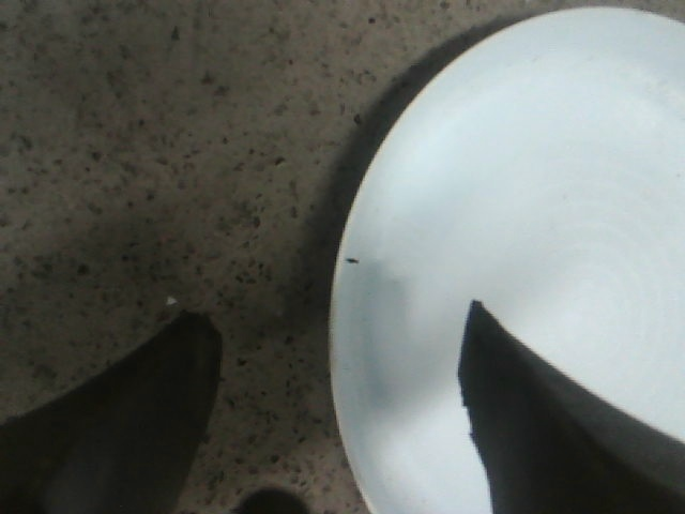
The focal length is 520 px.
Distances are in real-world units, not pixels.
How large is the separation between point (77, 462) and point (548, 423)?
0.068 meters

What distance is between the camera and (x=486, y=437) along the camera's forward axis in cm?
10.5

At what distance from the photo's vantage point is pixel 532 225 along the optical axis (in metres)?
0.164

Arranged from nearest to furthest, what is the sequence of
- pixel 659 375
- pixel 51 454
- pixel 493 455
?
pixel 51 454, pixel 493 455, pixel 659 375

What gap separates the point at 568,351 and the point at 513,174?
0.194 ft

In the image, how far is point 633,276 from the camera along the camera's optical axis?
17.5cm

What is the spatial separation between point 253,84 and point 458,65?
0.180 ft

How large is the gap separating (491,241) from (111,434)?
0.382ft

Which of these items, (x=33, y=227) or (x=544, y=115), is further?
(x=544, y=115)

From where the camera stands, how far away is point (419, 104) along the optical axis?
135mm

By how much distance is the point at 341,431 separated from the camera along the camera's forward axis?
125 millimetres

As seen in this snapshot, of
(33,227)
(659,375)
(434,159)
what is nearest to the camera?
(33,227)

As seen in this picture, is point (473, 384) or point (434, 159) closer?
point (473, 384)

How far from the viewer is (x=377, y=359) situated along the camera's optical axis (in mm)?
142

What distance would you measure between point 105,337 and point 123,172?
41mm

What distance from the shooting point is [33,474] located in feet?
0.204

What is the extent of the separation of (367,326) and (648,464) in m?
0.080

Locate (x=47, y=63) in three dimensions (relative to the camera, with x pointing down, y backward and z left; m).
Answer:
(-0.041, -0.128, 0.072)

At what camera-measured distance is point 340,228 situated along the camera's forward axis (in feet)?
0.485

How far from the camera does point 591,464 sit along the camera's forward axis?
0.072m

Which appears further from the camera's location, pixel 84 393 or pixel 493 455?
pixel 493 455

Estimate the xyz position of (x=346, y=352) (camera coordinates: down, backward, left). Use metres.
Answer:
(0.029, -0.129, -0.001)

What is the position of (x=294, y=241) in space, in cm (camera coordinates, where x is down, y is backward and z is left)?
(0.2, -14.4, 1.3)
